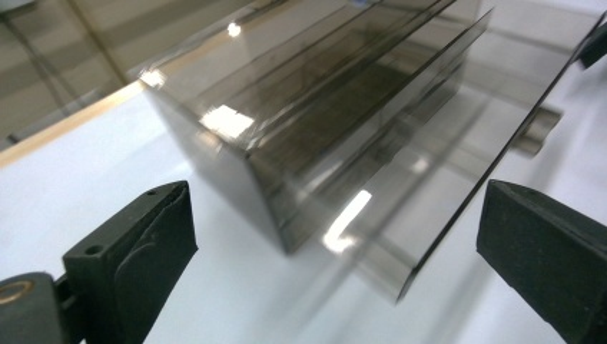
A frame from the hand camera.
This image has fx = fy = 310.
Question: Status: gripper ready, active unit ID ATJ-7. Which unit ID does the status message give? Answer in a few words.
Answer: ATJ-7

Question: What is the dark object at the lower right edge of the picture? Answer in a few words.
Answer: A black gripper finger

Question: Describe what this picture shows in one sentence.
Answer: A shiny, see-through smoky-grey plastic structure with flat panels sits on a white surface, with two dark gripper fingers at the lower left and right edges.

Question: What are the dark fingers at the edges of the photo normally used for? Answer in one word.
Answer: Gripping

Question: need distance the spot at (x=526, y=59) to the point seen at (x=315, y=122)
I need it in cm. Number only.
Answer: 28.8

